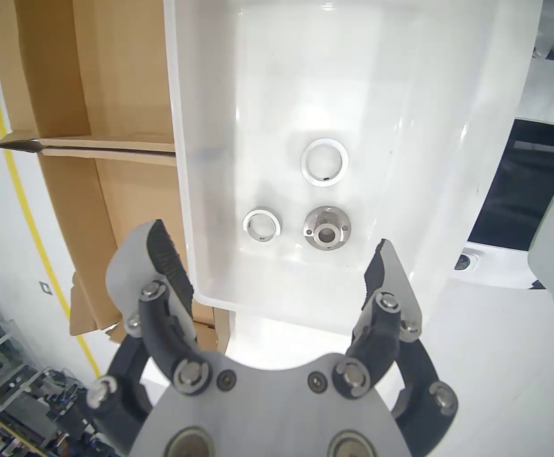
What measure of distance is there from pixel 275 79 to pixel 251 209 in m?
0.142

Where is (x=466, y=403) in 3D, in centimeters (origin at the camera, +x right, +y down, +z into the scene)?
(118.6, 108.9, 120.4)

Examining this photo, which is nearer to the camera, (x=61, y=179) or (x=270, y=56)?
(x=270, y=56)

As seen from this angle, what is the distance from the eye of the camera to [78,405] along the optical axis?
223.3 centimetres

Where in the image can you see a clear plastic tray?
(176,126)

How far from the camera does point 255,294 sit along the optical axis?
28.8 cm

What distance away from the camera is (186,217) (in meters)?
0.187

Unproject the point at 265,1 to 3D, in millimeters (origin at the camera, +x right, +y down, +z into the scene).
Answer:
(-11, -210, 186)

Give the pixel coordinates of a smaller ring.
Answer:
(261, 224)

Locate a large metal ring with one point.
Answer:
(324, 164)

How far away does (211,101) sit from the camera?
0.189 meters

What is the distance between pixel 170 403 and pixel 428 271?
299 mm

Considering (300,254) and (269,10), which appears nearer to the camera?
(269,10)

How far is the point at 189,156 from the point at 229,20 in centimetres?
14.1

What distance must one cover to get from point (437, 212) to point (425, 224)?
0.70 inches

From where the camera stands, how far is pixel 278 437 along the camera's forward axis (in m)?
0.046

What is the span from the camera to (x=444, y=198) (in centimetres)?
22.6

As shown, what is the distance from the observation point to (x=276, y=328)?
0.337 m

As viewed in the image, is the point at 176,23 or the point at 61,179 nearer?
the point at 176,23

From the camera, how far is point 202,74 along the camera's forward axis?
16.8 cm

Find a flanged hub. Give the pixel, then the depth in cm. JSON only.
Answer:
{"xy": [326, 230], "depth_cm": 24.5}
